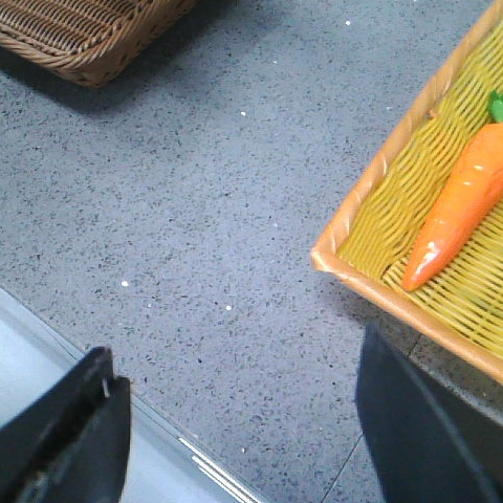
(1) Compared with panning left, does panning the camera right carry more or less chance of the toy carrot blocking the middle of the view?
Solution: more
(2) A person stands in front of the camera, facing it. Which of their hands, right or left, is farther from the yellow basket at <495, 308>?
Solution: right
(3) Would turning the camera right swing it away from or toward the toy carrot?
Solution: toward
